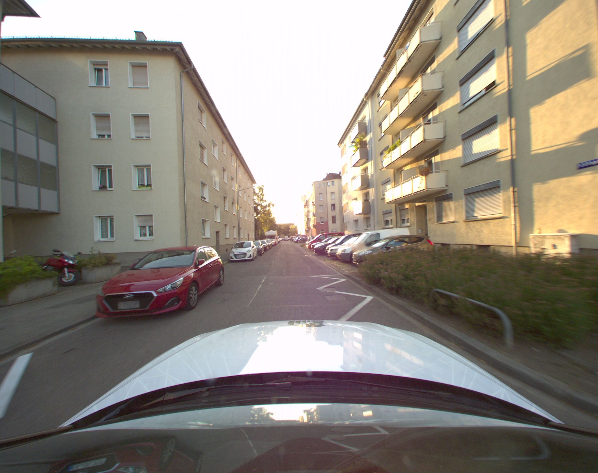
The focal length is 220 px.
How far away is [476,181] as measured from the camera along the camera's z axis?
10863 mm

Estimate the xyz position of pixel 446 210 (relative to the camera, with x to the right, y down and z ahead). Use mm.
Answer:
(8404, -1395, 13131)

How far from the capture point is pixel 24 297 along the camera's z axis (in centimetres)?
586

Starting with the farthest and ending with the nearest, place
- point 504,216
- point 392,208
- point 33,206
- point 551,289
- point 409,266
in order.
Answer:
point 392,208 → point 33,206 → point 504,216 → point 409,266 → point 551,289

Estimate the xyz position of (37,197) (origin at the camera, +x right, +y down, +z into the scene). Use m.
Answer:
(-14.42, -2.03, 12.14)

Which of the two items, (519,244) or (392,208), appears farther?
(392,208)

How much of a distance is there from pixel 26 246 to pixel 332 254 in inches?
731

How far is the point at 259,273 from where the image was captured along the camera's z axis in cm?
1040

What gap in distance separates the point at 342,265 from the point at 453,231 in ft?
21.6

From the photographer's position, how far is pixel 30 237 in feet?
43.9

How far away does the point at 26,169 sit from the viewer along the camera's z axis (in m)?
11.7

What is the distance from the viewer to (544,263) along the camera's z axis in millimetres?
4434

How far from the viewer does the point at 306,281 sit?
8157mm

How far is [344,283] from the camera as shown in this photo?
775cm

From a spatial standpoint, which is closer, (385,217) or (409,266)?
(409,266)

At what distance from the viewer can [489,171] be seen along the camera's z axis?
10.1 m

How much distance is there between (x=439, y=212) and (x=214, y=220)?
18.0 m

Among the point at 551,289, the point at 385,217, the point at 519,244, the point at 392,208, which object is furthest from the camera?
the point at 385,217

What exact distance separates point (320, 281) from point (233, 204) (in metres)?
24.6

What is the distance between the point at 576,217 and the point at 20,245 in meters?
26.3

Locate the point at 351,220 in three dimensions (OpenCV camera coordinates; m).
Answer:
(6.67, -2.05, 30.92)

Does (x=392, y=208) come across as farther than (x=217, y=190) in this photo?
No

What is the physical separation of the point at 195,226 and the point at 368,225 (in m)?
18.4
